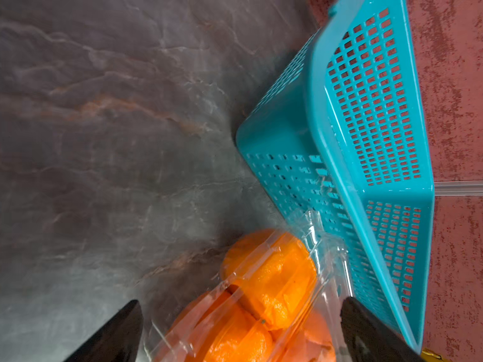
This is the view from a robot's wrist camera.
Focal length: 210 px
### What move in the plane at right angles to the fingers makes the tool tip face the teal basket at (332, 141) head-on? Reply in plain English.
Along its own axes, the gripper should go toward the teal basket by 4.5 centimeters to the right and 5.9 centimeters up.

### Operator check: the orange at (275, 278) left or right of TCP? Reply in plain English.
The orange at (275, 278) is positioned to the gripper's right.

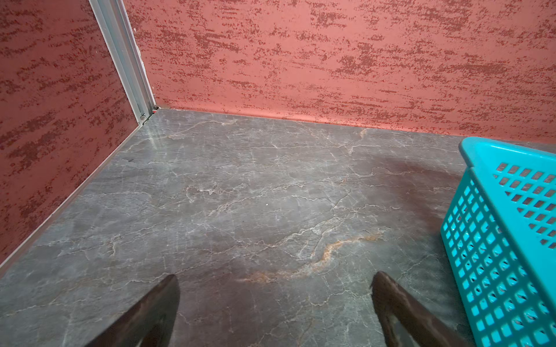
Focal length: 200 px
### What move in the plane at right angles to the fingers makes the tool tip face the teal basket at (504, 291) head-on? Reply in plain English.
Along its own axes, the gripper should go toward the teal basket by 17.7 centimeters to the right and 5.7 centimeters down.

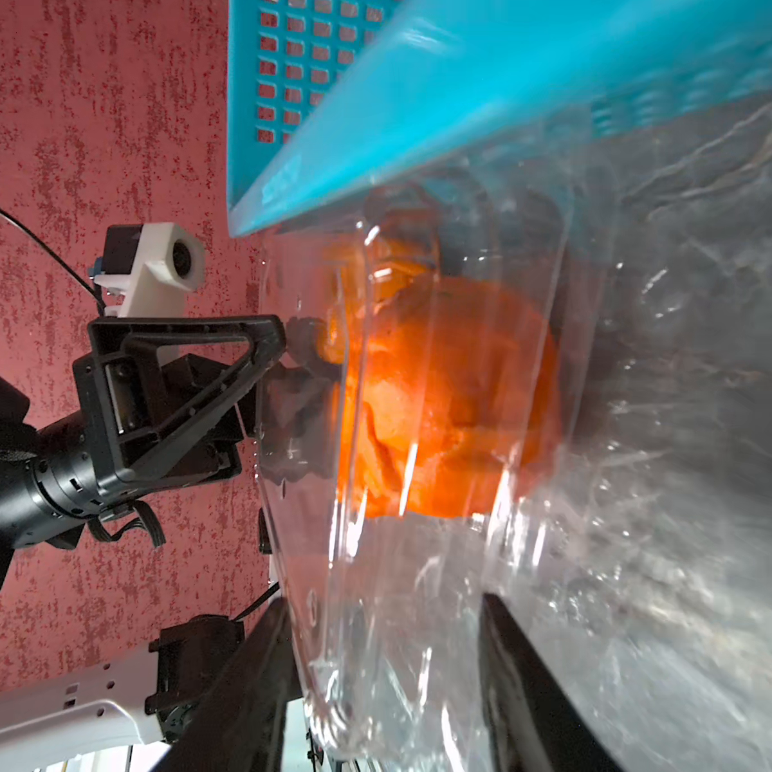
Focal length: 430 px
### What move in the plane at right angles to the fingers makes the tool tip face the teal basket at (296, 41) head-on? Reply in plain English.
Along its own axes, the gripper should go toward the teal basket at (296, 41) by 4.6 centimeters to the left and 13.6 centimeters up.

